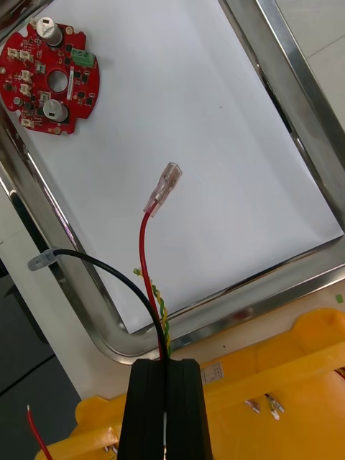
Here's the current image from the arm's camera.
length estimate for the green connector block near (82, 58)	2 cm
